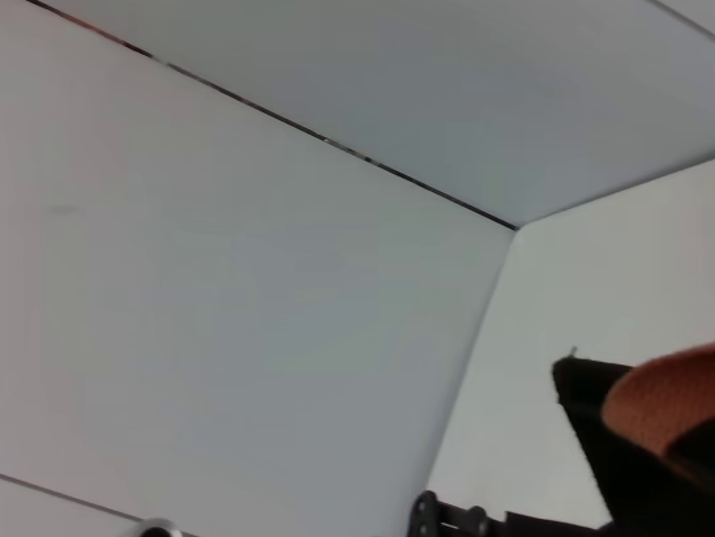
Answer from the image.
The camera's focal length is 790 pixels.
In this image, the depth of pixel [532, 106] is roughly 58.5 cm.
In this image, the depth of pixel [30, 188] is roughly 72.8 cm.
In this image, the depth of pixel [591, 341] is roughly 61.8 cm.
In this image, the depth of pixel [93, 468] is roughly 72.6 cm.
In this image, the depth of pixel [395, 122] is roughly 70.0 cm.
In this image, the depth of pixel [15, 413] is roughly 71.2 cm.
